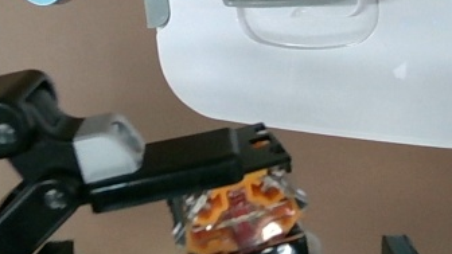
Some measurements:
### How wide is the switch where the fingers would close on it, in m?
0.022

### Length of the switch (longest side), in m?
0.042

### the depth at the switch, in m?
0.158

